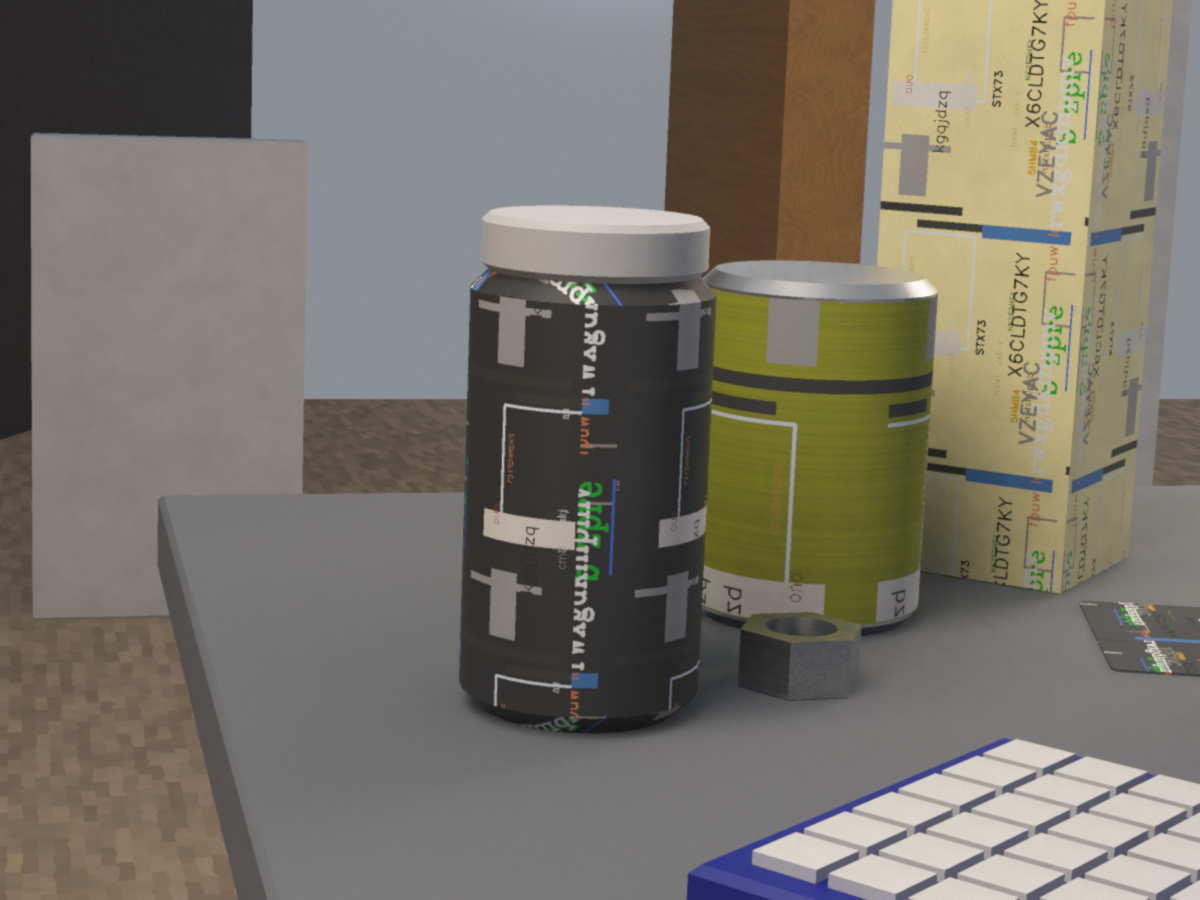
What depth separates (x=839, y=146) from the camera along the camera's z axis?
12.191ft

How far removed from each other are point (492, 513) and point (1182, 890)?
216 millimetres

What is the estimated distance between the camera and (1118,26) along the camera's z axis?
2.570 ft

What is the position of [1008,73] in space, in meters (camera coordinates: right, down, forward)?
(0.135, -0.125, 0.789)

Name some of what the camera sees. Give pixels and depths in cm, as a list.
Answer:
- can [818,441]: 72.2 cm

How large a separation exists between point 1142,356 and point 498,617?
1.056 ft

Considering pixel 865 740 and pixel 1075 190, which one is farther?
pixel 1075 190

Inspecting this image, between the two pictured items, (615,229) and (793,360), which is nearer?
(615,229)

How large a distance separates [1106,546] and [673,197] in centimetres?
350.4

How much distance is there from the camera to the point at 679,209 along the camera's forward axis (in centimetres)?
427.1

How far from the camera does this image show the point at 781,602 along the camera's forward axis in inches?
28.83

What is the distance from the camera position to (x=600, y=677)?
0.62 m

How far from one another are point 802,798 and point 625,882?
0.249 ft

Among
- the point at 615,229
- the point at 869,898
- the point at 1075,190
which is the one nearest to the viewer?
the point at 869,898

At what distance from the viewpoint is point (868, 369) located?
72.0 cm

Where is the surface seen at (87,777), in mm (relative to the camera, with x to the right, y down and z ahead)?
(-555, 355, 2583)

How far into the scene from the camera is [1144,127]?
0.82 meters

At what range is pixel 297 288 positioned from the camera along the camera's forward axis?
321.4 cm
